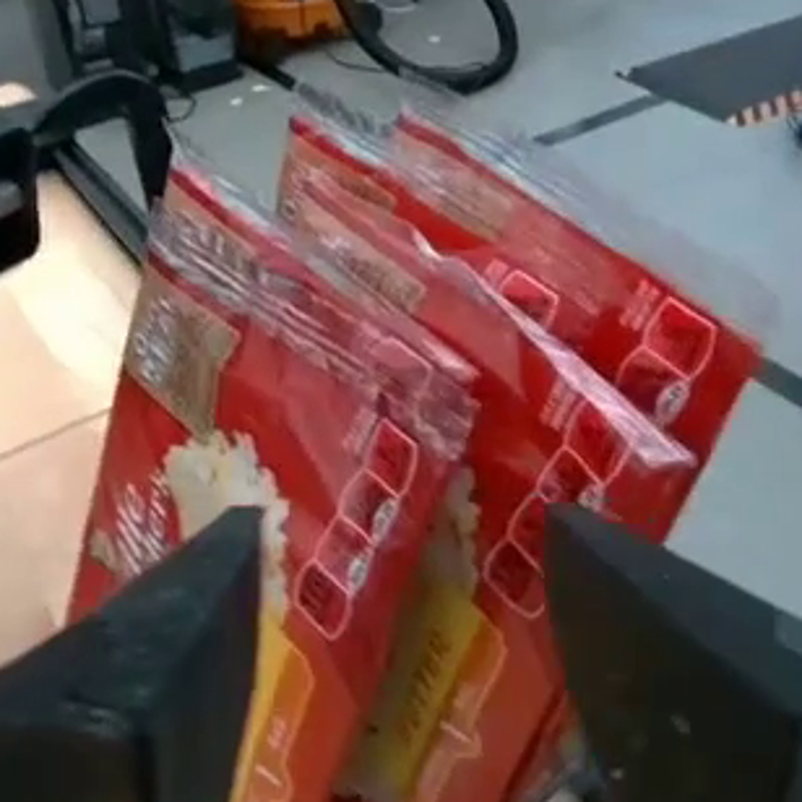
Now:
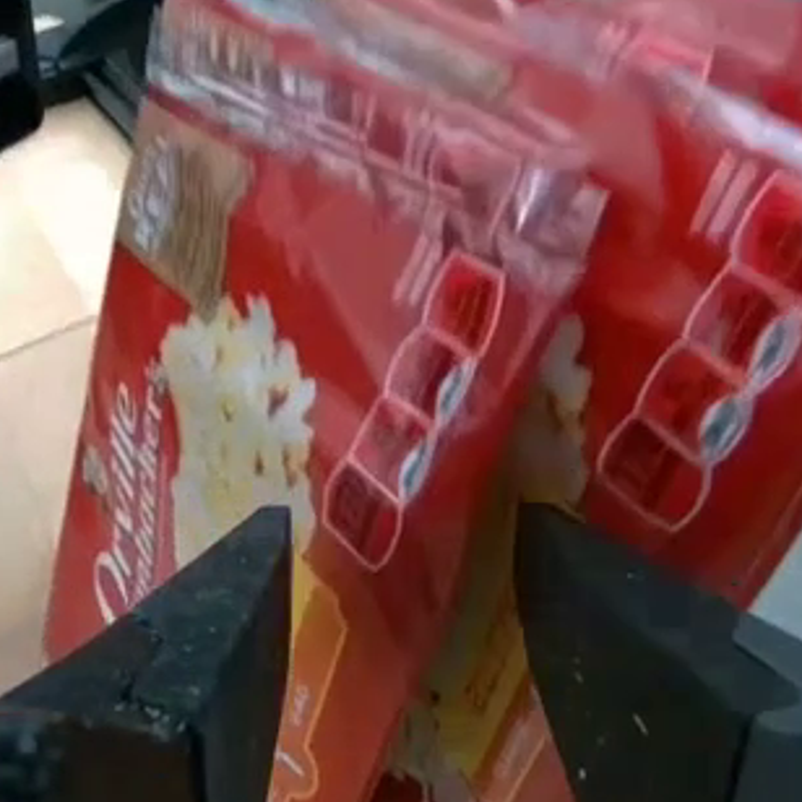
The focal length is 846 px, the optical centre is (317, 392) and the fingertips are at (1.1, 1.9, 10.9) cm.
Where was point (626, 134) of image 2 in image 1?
[501, 348]
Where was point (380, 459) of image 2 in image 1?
[335, 562]
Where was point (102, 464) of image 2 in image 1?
[110, 545]
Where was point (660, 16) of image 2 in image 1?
[529, 259]
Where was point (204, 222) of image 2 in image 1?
[199, 369]
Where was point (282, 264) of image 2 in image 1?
[261, 411]
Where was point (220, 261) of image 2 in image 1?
[212, 402]
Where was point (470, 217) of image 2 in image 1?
[395, 398]
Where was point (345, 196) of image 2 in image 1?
[308, 368]
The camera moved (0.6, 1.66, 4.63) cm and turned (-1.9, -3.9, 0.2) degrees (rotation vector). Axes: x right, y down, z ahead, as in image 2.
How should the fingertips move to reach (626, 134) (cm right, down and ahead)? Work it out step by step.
Same point in image 1: (501, 348)
Lens distortion: small
Corrected for the turn = (501, 348) rotated by (1.9, 3.9, -0.2) degrees = (563, 318)
Disparity in y = 318 - 134 = 184 px
Pixels from centre = 318 - 392 = -74 px
Depth = (focal length · move down - pixels from centre · move ahead) / disparity = (846 · 1.66 - (-74) · 4.63) / 184 = (1404.36 - (-342.62)) / 184 = 1746.98 / 184 = 9.5 cm
Right of the camera = (x - centre x) · depth / focal length = (626 - 317) · 9.5 / 846 = 3.5 cm
Down from the camera = (y - centre y) · depth / focal length = (134 - 392) · 9.5 / 846 = -2.9 cm
From the fingertips = (right, down, depth) - fingertips = (3.5, -2.9, 9.5) - (1.1, 1.9, 10.9) = (2.4, -4.8, -1.4) cm
Between the fingers? no
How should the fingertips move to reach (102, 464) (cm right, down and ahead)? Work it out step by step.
Same point in image 1: (110, 545)
Lens distortion: small
Corrected for the turn = (110, 545) rotated by (1.9, 3.9, -0.2) degrees = (172, 515)
Disparity in x = 172 - 102 = 70 px
Pixels from centre = 172 - 317 = -145 px
Depth = (focal length · move right - pixels from centre · move ahead) / disparity = (846 · 0.6 - (-145) · 4.63) / 70 = (507.6 - (-671.35)) / 70 = 1178.95 / 70 = 16.8 cm
Right of the camera = (x - centre x) · depth / focal length = (102 - 317) · 16.8 / 846 = -4.3 cm
Down from the camera = (y - centre y) · depth / focal length = (464 - 392) · 16.8 / 846 = 1.4 cm
From the fingertips = (right, down, depth) - fingertips = (-4.3, 1.4, 16.8) - (1.1, 1.9, 10.9) = (-5.4, -0.5, 5.9) cm
Between the fingers? no
